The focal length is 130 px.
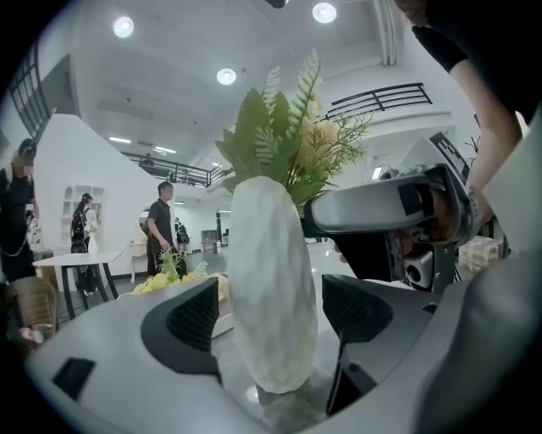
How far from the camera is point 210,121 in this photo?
4162 millimetres

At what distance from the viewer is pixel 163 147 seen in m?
4.682

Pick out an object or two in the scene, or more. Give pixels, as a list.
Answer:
- white vase (264, 288)

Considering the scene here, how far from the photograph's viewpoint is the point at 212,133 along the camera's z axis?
476.2 cm

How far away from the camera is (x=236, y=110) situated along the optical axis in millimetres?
3882

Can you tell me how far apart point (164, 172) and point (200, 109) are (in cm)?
268.2

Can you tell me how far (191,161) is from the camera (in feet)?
20.423

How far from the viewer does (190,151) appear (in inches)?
216.24

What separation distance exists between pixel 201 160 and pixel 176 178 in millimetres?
2845

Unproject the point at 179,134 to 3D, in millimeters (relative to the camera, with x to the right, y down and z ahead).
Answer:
(-4098, -3659, 4365)

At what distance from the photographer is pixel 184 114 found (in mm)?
3513

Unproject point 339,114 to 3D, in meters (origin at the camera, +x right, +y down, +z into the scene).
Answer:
(1.480, -2.271, 2.182)

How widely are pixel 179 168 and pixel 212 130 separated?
2.155m

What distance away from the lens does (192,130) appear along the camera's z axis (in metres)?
4.385
